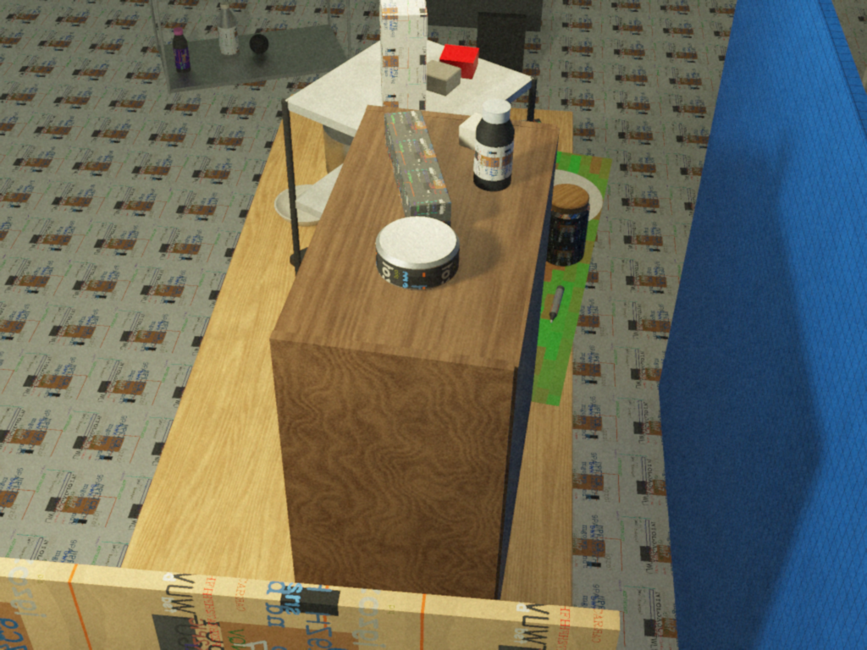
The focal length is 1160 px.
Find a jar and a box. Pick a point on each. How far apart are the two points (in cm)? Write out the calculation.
Jar: at (568, 225), depth ~ 186.9 cm
Box: at (403, 53), depth ~ 150.5 cm
Gap across the image ~ 32.1 cm
Depth gap = 186.9 - 150.5 = 36.4 cm
Distance = sqrt(gap across the image**2 + depth gap**2) = sqrt(32.1**2 + 36.4**2) = 48.5 cm
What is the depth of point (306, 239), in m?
1.978
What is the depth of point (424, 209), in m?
1.206
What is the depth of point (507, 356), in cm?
109.0
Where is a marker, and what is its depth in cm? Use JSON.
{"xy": [556, 302], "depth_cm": 184.2}
